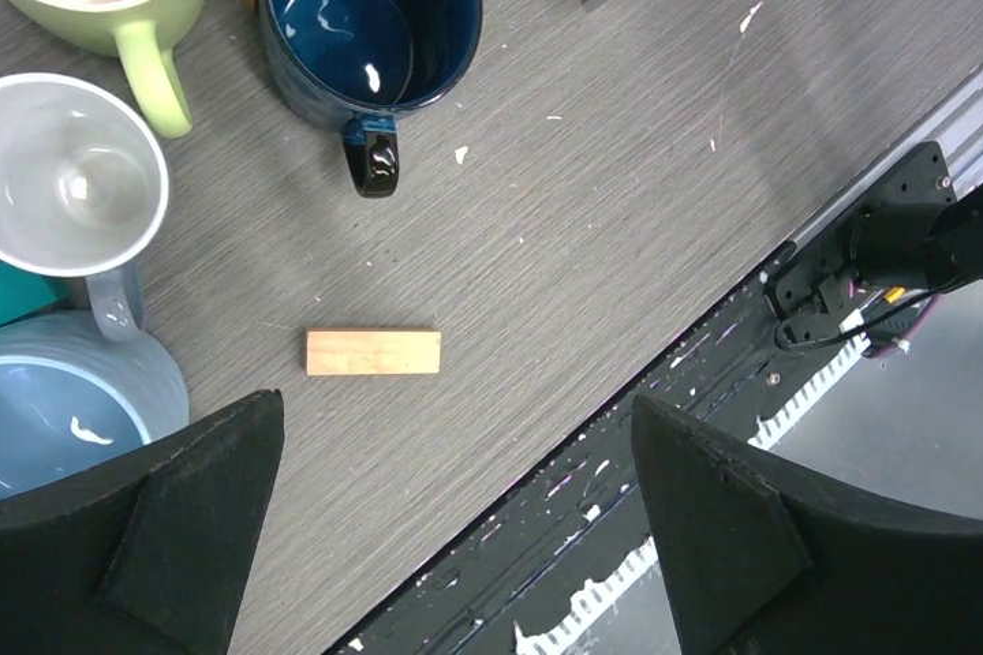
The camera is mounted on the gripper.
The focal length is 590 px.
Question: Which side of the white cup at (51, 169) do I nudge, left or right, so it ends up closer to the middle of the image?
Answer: left

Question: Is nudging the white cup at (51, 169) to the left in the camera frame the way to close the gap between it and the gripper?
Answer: no

